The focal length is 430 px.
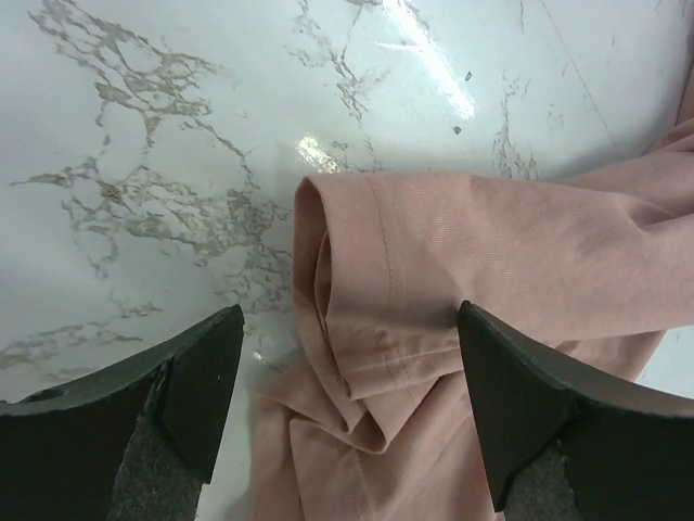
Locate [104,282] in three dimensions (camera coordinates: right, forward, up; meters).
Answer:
(-0.081, 0.137, -0.007)

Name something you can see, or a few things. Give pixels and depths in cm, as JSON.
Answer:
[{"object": "pink t-shirt", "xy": [488, 249], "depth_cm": 15.3}]

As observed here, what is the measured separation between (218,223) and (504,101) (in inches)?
5.34

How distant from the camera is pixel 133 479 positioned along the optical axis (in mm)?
76

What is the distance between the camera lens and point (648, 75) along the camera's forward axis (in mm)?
227

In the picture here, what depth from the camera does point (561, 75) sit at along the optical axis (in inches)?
7.91

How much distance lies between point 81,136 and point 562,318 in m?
0.180

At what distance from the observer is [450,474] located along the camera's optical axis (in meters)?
0.216

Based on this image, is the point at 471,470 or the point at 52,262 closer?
the point at 52,262

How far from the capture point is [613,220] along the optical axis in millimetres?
170

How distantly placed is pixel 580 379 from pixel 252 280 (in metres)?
0.112

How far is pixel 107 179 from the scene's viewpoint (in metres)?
0.132

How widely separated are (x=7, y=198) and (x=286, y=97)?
0.298 ft

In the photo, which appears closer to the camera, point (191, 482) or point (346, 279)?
point (191, 482)

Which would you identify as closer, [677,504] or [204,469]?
[677,504]

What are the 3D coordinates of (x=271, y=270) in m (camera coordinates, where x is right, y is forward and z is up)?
(-0.031, 0.160, -0.003)

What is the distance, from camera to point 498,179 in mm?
168

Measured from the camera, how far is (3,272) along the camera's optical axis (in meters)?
0.125
